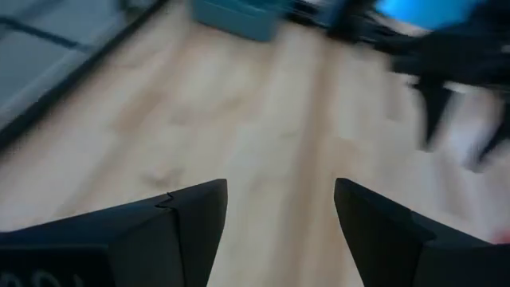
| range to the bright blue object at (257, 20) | 461mm |
